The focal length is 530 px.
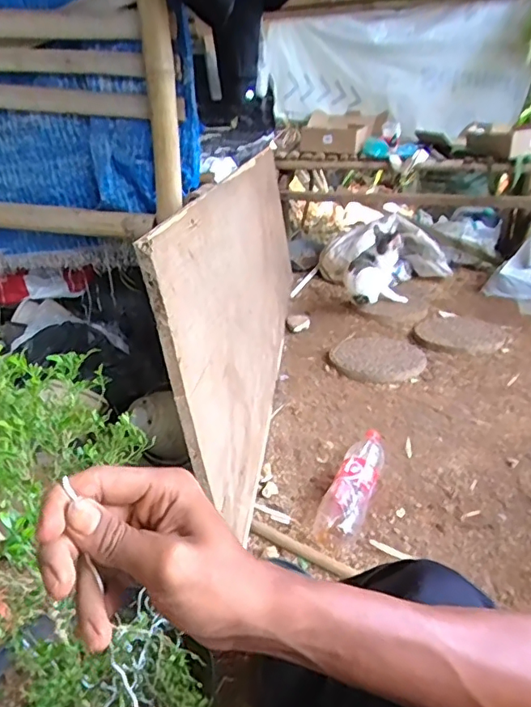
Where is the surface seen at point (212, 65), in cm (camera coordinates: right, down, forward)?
(-24.7, -134.5, 248.5)

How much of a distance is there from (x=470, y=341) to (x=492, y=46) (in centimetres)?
106.1

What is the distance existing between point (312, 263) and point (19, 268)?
1607 mm

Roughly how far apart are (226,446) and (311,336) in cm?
107.0

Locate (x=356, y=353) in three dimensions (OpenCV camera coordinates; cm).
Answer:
(28.8, 0.1, 168.8)

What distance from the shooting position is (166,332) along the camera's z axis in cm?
71.5

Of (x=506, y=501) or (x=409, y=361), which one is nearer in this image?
(x=506, y=501)

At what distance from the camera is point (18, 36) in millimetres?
1158

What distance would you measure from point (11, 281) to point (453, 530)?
1370mm

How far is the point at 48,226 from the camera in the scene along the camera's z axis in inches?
52.66

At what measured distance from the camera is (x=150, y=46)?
1.027 meters

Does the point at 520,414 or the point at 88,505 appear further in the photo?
the point at 520,414

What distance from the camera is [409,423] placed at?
137.3 cm

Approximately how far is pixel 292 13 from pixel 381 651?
102.53 inches

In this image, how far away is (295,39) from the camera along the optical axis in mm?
2396

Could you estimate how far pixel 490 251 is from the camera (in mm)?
2647

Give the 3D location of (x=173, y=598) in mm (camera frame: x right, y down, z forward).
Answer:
(-43, 116, 252)

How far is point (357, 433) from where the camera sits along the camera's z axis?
1357 mm

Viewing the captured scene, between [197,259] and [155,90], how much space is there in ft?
1.399

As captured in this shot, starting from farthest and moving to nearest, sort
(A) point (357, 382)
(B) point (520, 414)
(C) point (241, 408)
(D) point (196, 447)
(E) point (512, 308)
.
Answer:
1. (E) point (512, 308)
2. (A) point (357, 382)
3. (B) point (520, 414)
4. (C) point (241, 408)
5. (D) point (196, 447)

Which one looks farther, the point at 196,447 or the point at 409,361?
the point at 409,361

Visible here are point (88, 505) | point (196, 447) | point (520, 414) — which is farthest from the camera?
point (520, 414)

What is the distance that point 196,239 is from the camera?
892mm
